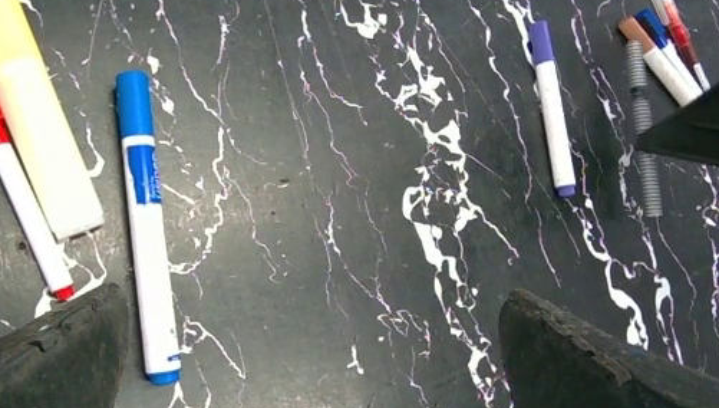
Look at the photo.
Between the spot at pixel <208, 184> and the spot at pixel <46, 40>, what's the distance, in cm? Approx. 10.0 cm
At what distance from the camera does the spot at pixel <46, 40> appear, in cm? Approx. 28.1 cm
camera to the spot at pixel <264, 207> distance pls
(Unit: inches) Approx. 12.6 in
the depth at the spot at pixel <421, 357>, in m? Approx. 0.350 m
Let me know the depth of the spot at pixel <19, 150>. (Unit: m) Approx. 0.257 m
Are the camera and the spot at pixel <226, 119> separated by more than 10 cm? Yes
